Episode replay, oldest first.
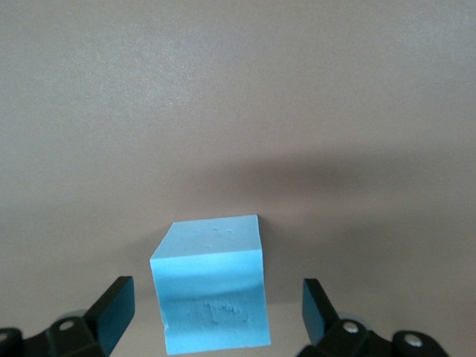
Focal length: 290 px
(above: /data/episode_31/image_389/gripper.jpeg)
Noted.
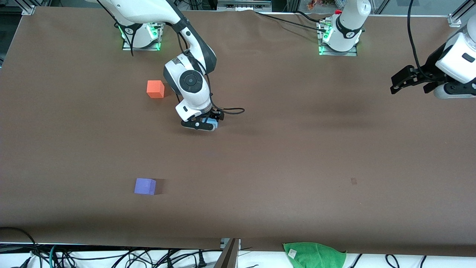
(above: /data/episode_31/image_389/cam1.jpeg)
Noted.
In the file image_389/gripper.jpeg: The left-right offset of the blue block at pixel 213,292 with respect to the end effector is 0.4 cm to the left.
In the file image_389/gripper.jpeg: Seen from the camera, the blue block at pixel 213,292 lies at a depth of 15.5 cm.
